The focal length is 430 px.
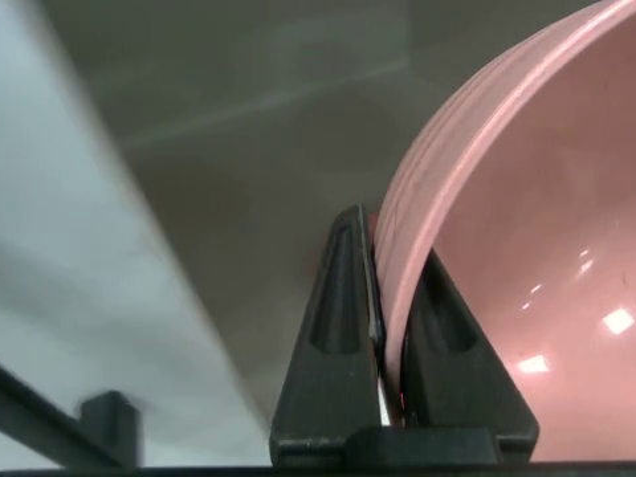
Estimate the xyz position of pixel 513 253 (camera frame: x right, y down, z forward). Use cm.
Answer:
(6.3, 0.5, 13.6)

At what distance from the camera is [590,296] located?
0.466ft

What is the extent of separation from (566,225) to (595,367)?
1.98 inches

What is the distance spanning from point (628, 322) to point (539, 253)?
0.132ft

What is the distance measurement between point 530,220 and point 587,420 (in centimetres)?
7.1

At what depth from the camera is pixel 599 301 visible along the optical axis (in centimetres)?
14.2

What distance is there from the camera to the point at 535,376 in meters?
0.144

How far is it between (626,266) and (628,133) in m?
0.047

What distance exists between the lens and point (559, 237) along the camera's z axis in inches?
5.40

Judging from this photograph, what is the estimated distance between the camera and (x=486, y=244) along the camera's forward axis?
13.5 centimetres

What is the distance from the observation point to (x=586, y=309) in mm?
142

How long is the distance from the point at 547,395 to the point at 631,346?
1.28 inches

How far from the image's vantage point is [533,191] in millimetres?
129

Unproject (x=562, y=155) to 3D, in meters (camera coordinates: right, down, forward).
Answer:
(0.071, -0.024, 0.122)

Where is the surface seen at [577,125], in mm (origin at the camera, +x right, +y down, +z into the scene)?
(72, -31, 116)

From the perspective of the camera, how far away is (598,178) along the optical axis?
0.423 ft

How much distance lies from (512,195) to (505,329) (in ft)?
0.154

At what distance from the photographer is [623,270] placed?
0.458ft
